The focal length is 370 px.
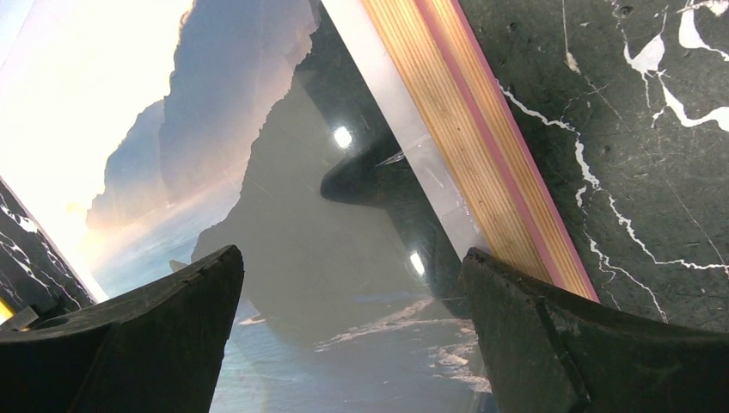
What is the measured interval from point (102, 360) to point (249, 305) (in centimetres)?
15.5

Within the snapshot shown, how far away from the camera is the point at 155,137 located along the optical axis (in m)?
0.20

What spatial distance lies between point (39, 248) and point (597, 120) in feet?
1.28

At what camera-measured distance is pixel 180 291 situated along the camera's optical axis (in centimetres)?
9.8

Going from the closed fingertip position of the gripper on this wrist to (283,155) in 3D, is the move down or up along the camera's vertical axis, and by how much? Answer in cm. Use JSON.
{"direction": "up", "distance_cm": 4.2}

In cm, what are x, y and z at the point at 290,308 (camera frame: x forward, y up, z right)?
(20.6, -5.4, -3.7)

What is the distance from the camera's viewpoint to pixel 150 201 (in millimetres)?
217

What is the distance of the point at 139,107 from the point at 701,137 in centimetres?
23.2

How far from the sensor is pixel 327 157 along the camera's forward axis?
15.8cm

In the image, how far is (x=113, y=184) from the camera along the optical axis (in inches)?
8.86

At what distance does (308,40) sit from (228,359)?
0.695 feet

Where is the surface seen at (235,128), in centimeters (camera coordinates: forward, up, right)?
(17.2, 3.8, -5.6)

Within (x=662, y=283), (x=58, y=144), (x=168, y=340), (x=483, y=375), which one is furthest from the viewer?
(x=58, y=144)

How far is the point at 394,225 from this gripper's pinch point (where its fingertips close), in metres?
0.02

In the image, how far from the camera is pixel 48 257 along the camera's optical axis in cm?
30.3

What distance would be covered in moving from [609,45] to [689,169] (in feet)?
0.15

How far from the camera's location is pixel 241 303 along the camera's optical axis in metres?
0.22

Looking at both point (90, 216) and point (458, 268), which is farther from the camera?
point (90, 216)

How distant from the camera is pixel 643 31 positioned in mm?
106

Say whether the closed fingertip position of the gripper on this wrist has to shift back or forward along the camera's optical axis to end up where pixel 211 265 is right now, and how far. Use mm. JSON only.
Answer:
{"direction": "back", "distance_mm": 31}

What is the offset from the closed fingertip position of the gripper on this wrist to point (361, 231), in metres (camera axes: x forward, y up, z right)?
(0.017, 0.008, 0.004)

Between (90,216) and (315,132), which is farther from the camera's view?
(90,216)

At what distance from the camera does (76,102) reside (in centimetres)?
20.9

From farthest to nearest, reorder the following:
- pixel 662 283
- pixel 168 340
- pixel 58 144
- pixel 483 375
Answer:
pixel 58 144 > pixel 483 375 > pixel 662 283 > pixel 168 340

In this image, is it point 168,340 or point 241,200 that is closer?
point 168,340

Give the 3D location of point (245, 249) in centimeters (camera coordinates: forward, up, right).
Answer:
(20.1, -2.1, -6.1)

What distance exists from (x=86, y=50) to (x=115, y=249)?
0.13 m
